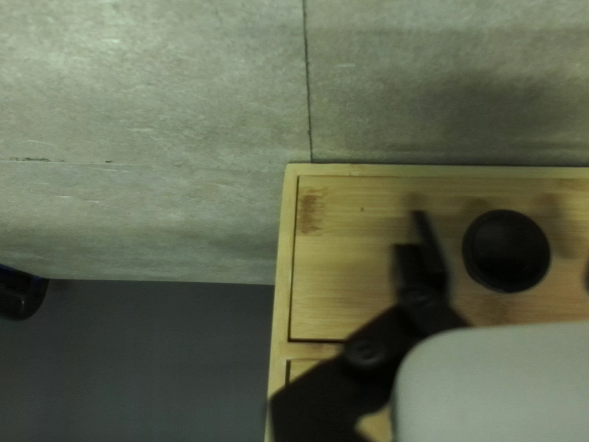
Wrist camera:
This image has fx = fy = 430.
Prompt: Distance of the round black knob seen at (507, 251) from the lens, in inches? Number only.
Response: 5.8

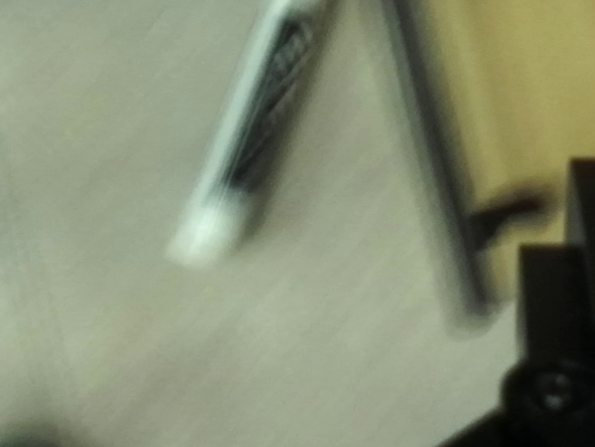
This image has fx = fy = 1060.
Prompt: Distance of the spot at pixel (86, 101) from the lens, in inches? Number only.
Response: 13.2

